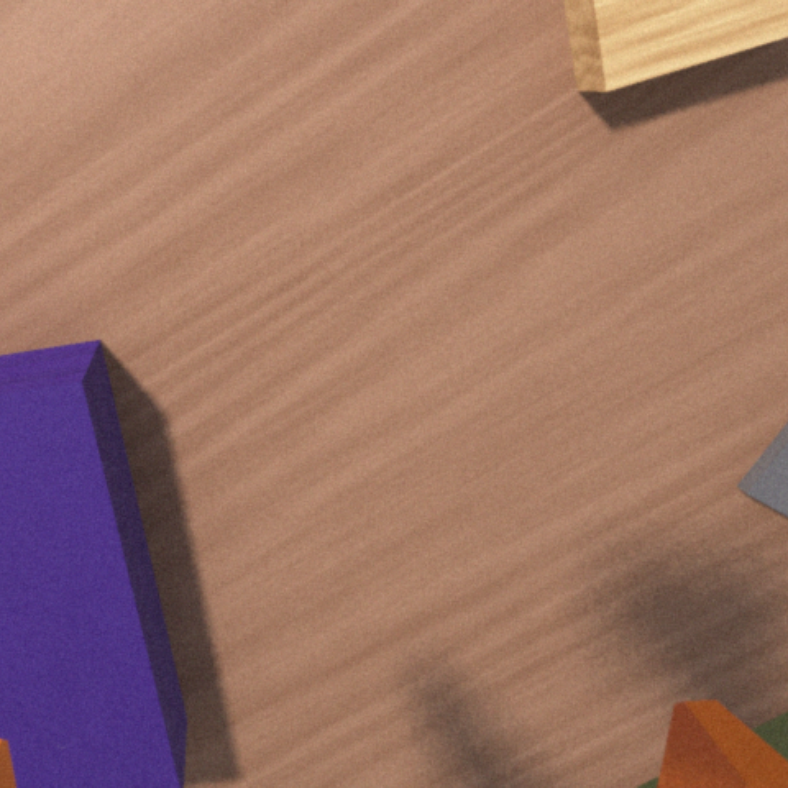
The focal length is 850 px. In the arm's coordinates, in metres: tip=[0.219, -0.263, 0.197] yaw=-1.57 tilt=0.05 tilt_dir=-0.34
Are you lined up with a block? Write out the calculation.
Block: pixel (30, 563)
Spot straight below the gripper: (267, 346)
Error right in the picture ≈ -0.067 m
Error up in the picture ≈ -0.047 m
Picture right, in the arm's axes = (cos(yaw), sin(yaw)) = (cos(-1.57), sin(-1.57)) = (0.001, -1.000)
Picture up, in the arm's axes = (-sin(yaw), cos(yaw)) = (1.000, 0.001)
Move = error right × picture right + error up × picture up = -0.067 × (0.001, -1.000) + (-0.047) × (1.000, 0.001) = (-0.047, 0.067) m
Goal = tip + move = (0.219, -0.263) + (-0.047, 0.067) = (0.172, -0.196) m
Distance to move = √((-0.047)² + 0.067²) = 0.082 m
Lined up (within 0.02 m)? 0.082 ≥ 0.02, so no
